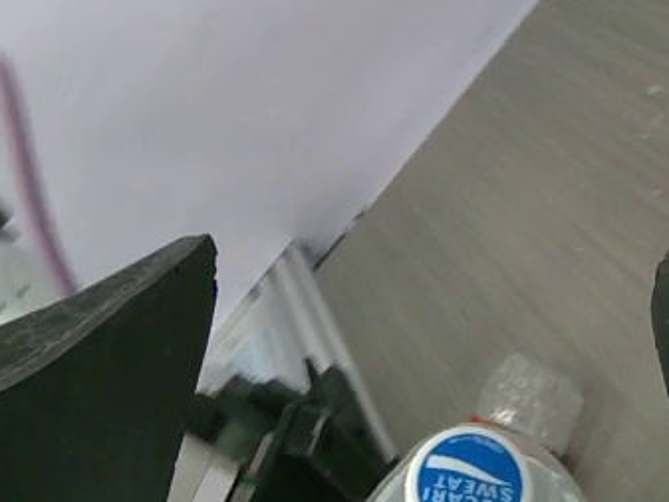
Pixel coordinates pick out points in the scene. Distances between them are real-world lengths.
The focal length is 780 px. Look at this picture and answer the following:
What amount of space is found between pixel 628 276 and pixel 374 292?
10.96 inches

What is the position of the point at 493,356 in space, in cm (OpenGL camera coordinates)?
(12.2, -8.0, -59.4)

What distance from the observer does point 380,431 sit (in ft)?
2.15

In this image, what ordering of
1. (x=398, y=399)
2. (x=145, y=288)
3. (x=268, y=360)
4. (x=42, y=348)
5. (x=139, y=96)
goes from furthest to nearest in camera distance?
(x=268, y=360) → (x=139, y=96) → (x=398, y=399) → (x=145, y=288) → (x=42, y=348)

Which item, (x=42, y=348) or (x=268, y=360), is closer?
(x=42, y=348)

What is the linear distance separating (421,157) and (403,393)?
0.828 ft

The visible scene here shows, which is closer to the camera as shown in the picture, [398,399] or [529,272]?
[529,272]

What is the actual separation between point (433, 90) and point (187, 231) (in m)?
0.31

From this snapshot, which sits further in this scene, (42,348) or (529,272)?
(529,272)

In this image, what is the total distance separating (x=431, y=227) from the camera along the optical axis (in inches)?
28.51

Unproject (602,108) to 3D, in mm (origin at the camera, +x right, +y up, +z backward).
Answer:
(221, 118, -614)

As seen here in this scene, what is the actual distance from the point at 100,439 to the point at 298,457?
199mm

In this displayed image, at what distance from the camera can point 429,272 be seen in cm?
69.7

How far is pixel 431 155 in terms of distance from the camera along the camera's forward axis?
2.546ft

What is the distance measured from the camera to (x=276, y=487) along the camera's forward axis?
30.0 cm

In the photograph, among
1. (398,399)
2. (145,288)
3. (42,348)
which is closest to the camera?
(42,348)

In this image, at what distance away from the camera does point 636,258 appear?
1.725ft

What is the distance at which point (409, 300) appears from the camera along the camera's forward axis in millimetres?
700

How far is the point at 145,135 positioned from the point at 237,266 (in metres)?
0.19

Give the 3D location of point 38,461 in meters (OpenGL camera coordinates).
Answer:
(-0.032, -0.023, -0.094)

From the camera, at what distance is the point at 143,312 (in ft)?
0.40

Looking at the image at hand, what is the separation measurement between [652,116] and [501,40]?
25.0 centimetres

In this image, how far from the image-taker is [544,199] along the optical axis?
623 mm
